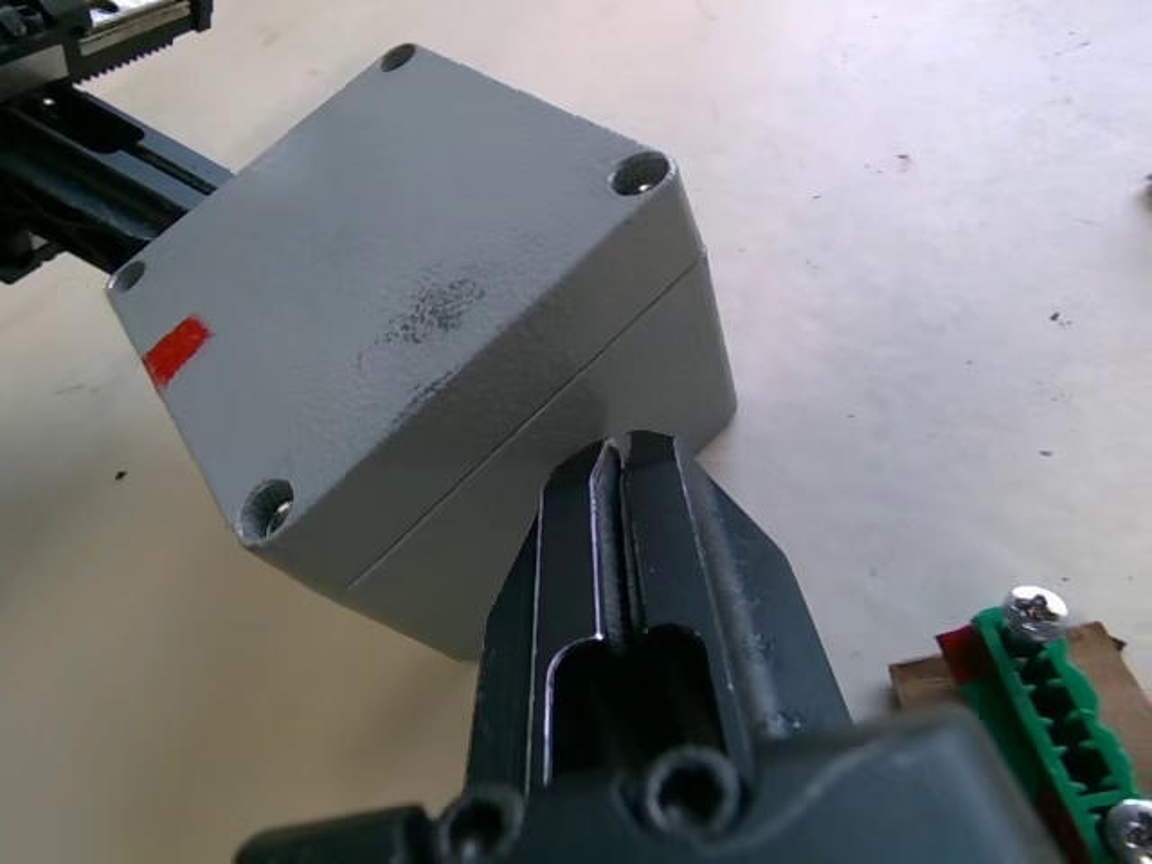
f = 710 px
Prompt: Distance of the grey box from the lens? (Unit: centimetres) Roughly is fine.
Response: 9 cm

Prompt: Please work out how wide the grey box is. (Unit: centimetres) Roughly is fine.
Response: 7 cm

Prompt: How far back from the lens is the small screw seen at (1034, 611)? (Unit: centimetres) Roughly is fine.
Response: 9 cm

